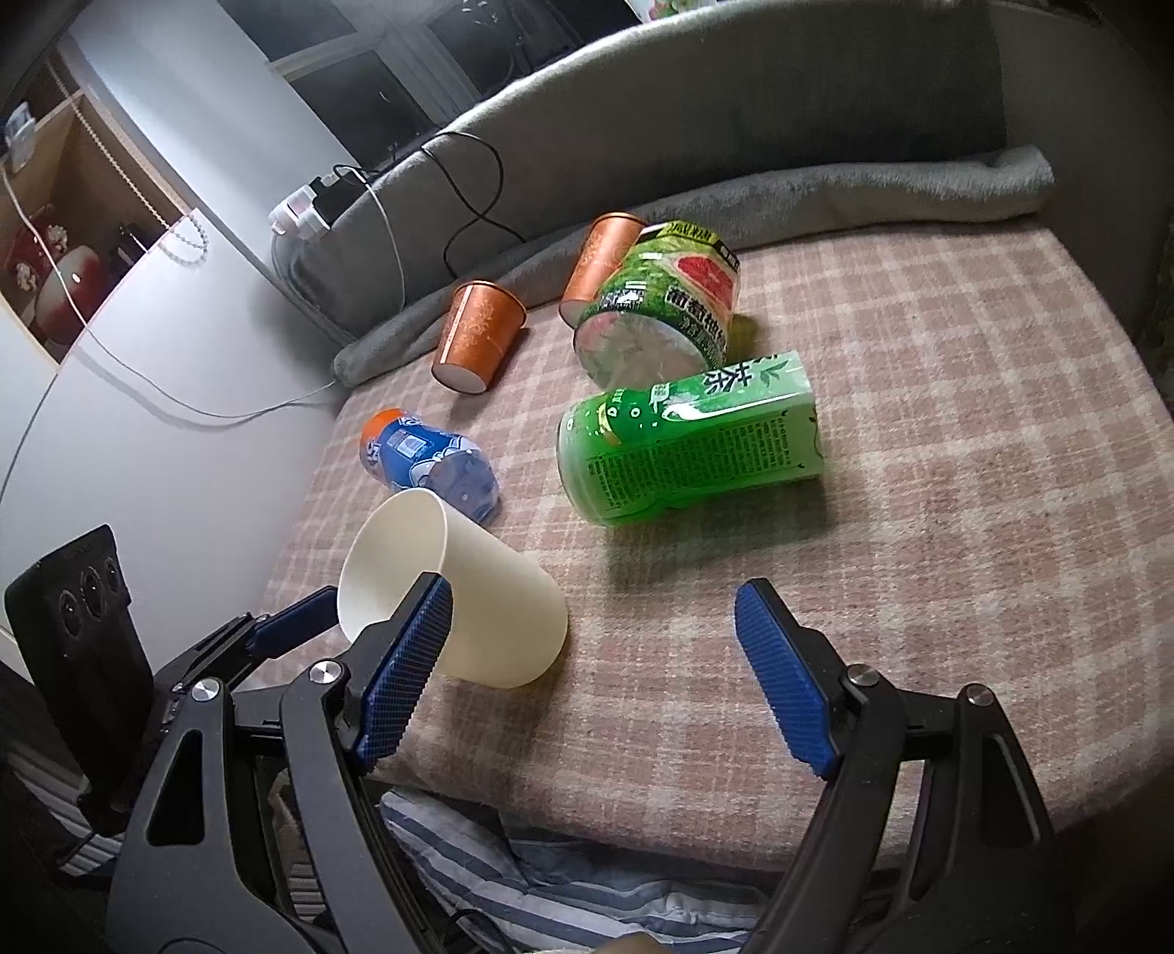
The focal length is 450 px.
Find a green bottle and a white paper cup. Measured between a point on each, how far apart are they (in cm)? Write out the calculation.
Green bottle: at (637, 455), depth ~ 18.8 cm
White paper cup: at (507, 634), depth ~ 17.9 cm
Gap in the image plane ~ 9.3 cm
Depth gap = 18.8 - 17.9 = 0.9 cm
Straight-line distance = sqrt(gap in the image plane**2 + depth gap**2) = sqrt(9.3**2 + 0.9**2) = 9.3 cm
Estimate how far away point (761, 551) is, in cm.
19.0
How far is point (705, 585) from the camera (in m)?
0.20
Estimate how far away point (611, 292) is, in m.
0.21
